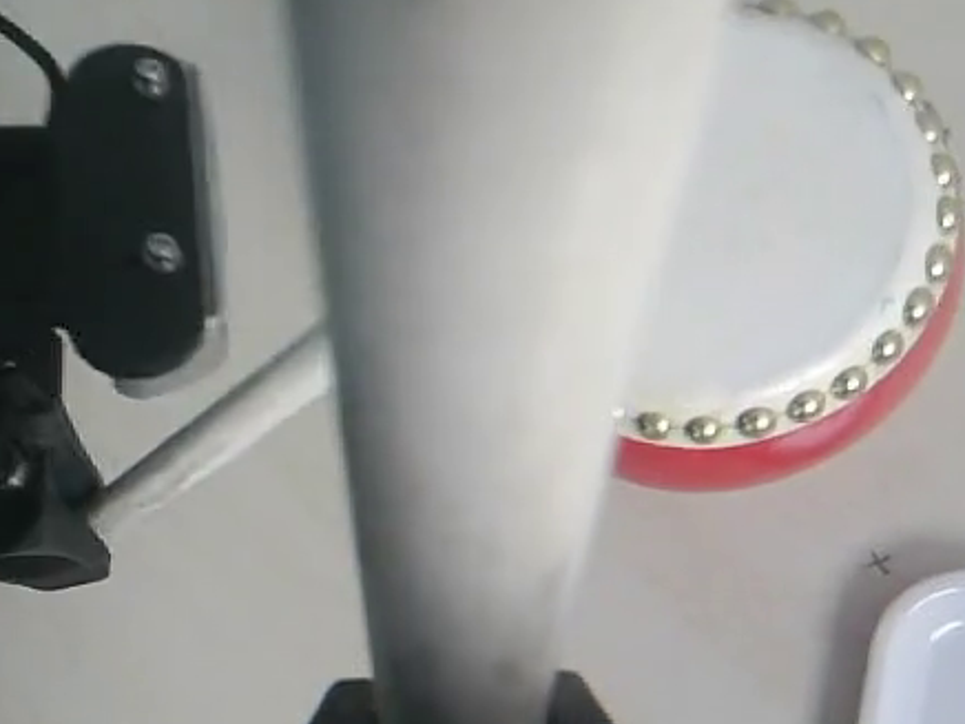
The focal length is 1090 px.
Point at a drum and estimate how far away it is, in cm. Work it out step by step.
Location: (817, 255)
Opposite edges: (750, 484), (878, 40)
Size in the image = √((878 − 750)² + (484 − 40)²) = 462 px
Physical size ≈ 12.2 cm
Depth = focal length × physical size / size in the image = 1090 × 12.2 / 462 = 28.8 cm
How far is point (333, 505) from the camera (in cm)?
41.3
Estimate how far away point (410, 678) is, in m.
0.100
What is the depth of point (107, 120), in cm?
20.6
